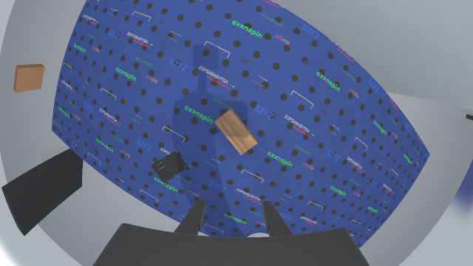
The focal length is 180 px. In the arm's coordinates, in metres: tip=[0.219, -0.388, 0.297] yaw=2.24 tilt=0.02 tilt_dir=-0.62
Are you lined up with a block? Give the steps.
Block: pixel (236, 131)
Where the gripper would land: (238, 131)
Gap right in the image ≈ -0.003 m
Gap up in the image ≈ -0.001 m
Image right, in the arm's axes = (cos(yaw), sin(yaw)) = (cos(2.24), sin(2.24)) = (-0.620, 0.784)
Image up, in the arm's axes = (-sin(yaw), cos(yaw)) = (-0.784, -0.620)
Move = gap right × image right + gap up × image up = -0.003 × (-0.620, 0.784) + (-0.001) × (-0.784, -0.620) = (0.003, -0.002) m
Goal = tip + move = (0.219, -0.388) + (0.003, -0.002) = (0.222, -0.390) m
Length of the move = √(0.003² + (-0.002)²) = 0.004 m
Lined up (within 0.02 m)? 0.004 < 0.02, so yes
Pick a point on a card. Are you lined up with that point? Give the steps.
Card: pixel (170, 166)
Where the gripper would land: (238, 131)
Gap right in the image ≈ -0.158 m
Gap up in the image ≈ -0.095 m
Image right, in the arm's axes = (cos(yaw), sin(yaw)) = (cos(2.24), sin(2.24)) = (-0.620, 0.784)
Image up, in the arm's axes = (-sin(yaw), cos(yaw)) = (-0.784, -0.620)
Move = gap right × image right + gap up × image up = -0.158 × (-0.620, 0.784) + (-0.095) × (-0.784, -0.620) = (0.172, -0.065) m
Goal = tip + move = (0.219, -0.388) + (0.172, -0.065) = (0.391, -0.453) m
Length of the move = √(0.172² + (-0.065)²) = 0.184 m
Lined up (within 0.02 m)? 0.184 ≥ 0.02, so no
